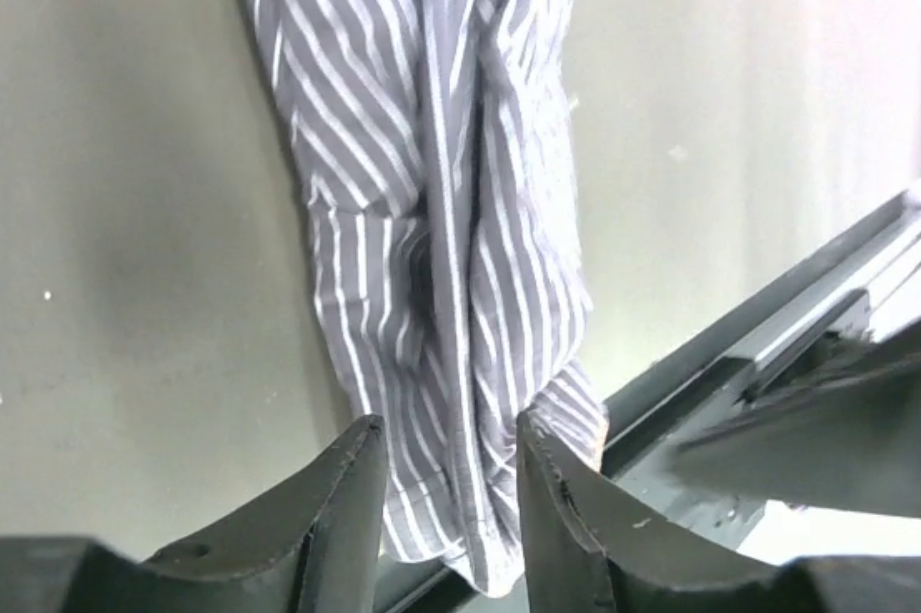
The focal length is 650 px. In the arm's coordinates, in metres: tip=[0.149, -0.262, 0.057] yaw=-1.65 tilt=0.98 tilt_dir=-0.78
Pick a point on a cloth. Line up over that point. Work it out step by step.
Cloth: pixel (412, 60)
Going straight down, the gripper lands at: (349, 396)
Offset right in the image ~ 0.009 m
Offset up in the image ~ 0.085 m
Image right, in the arm's axes = (cos(yaw), sin(yaw)) = (cos(-1.65), sin(-1.65)) = (-0.079, -0.997)
Image up, in the arm's axes = (-sin(yaw), cos(yaw)) = (0.997, -0.079)
Move = offset right * image right + offset up * image up = 0.009 * (-0.079, -0.997) + 0.085 * (0.997, -0.079) = (0.084, -0.016) m
Goal = tip + move = (0.149, -0.262) + (0.084, -0.016) = (0.233, -0.278) m
Length of the move = sqrt(0.084**2 + (-0.016)**2) = 0.086 m
Lined up to begin with (within 0.02 m)? 0.086 >= 0.02, so no
